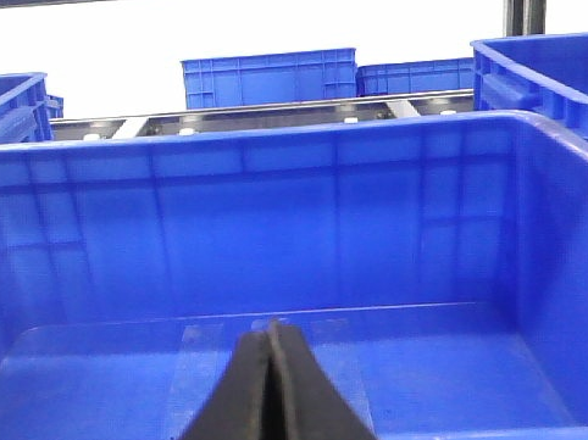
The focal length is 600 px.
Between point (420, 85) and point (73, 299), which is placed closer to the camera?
point (73, 299)

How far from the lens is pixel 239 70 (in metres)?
1.499

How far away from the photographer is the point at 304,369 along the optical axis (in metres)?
0.095

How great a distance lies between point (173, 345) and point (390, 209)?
0.666ft

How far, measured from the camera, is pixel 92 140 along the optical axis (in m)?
0.448

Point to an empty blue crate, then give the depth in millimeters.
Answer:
[555,299], 408 millimeters

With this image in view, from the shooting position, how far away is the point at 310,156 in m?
0.450

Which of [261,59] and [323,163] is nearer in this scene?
[323,163]

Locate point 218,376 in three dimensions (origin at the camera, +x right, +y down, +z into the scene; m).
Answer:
(-0.056, 0.116, 0.446)

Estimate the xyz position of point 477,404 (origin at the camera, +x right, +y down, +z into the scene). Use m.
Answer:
(0.121, 0.122, 0.410)

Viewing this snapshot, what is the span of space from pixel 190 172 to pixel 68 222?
0.107 m

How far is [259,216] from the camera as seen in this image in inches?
18.43

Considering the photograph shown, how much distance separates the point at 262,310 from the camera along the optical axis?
1.653 ft

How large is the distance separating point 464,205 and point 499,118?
6.9 centimetres

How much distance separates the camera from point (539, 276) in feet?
1.409

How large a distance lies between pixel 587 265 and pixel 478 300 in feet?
0.478

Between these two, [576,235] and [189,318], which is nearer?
[576,235]

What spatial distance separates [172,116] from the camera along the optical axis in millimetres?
1131
